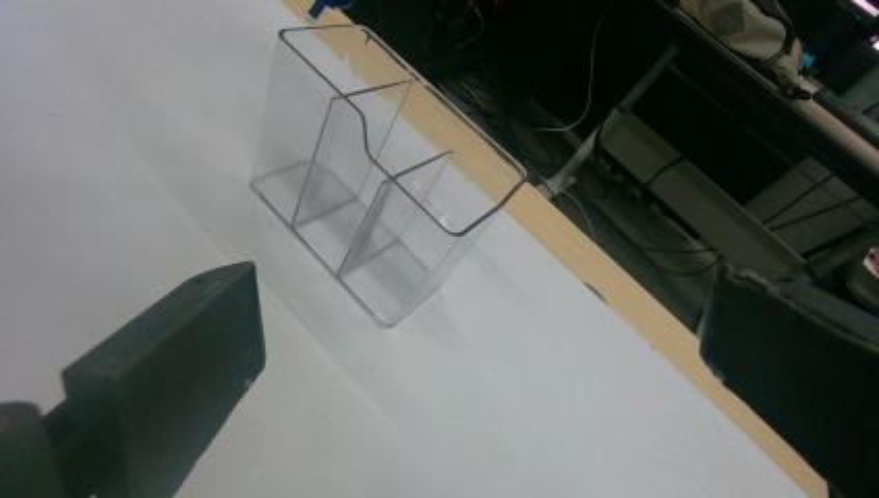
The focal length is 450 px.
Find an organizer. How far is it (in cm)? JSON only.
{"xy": [363, 185], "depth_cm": 21.3}
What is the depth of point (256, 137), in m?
0.30
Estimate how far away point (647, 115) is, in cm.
157.6
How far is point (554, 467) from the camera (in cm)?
25.0
